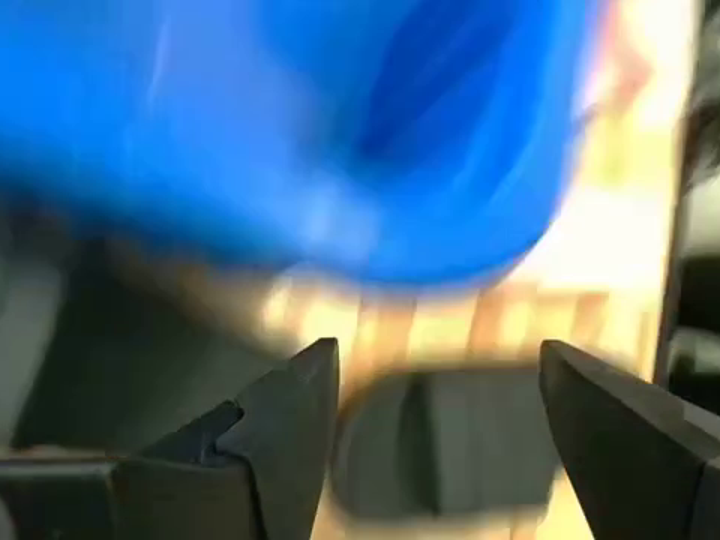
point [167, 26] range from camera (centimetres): 27.2
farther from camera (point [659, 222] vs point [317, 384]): point [659, 222]
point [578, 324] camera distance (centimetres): 36.6
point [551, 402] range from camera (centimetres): 9.6
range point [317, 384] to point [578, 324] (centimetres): 33.4
